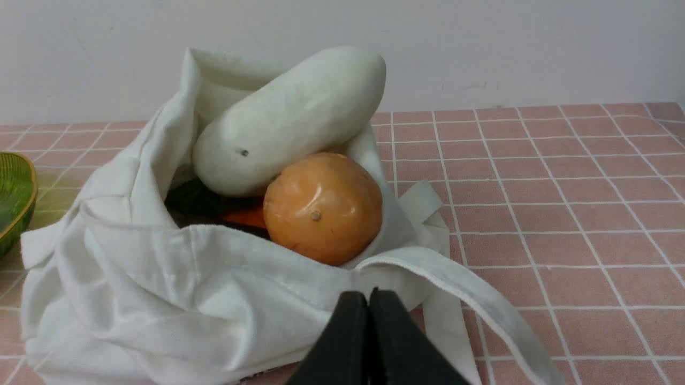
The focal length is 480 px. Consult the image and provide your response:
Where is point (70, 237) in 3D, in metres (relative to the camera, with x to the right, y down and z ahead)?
(-0.133, 0.017, 0.230)

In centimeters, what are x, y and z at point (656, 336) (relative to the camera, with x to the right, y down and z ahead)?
(19.3, 8.6, 30.9)

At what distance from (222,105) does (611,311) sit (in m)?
0.29

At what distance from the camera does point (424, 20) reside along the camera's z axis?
52.1 centimetres

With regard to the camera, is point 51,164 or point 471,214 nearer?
point 471,214

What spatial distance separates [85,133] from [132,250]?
0.43 meters

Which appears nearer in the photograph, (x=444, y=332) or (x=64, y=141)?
(x=444, y=332)

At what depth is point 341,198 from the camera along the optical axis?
0.24 m

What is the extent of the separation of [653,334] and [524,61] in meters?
0.34

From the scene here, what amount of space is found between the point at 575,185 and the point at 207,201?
0.33 m

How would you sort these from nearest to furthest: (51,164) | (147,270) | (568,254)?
(147,270), (568,254), (51,164)

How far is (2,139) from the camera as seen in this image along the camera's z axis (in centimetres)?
57.3

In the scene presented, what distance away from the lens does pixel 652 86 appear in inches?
22.49

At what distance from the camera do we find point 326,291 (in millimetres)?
234

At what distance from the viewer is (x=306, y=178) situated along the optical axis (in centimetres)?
25.1

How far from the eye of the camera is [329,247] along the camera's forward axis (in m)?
0.25

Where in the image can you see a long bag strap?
[482, 304]

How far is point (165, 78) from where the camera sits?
56.8cm
